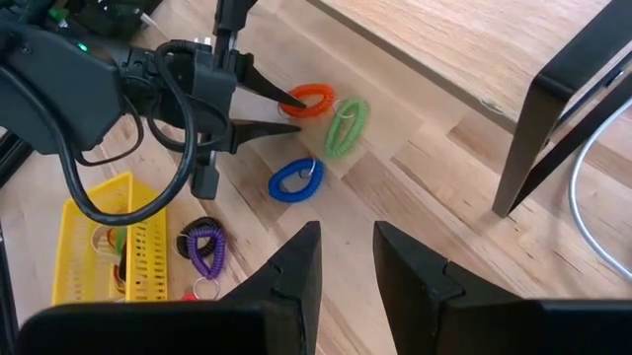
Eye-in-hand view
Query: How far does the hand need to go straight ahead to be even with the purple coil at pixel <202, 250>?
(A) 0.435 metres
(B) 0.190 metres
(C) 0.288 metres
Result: (B)
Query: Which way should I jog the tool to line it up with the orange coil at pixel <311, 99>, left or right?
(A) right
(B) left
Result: (B)
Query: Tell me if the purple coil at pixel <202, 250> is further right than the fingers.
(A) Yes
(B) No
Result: (B)
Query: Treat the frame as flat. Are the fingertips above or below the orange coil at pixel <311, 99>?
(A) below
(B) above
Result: (A)
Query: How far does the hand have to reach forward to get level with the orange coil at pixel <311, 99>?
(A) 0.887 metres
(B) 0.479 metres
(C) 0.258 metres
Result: (C)
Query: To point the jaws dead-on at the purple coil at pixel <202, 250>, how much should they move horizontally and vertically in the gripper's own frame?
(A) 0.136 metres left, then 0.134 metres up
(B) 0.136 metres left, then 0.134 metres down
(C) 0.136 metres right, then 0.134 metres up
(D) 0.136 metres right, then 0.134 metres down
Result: (B)
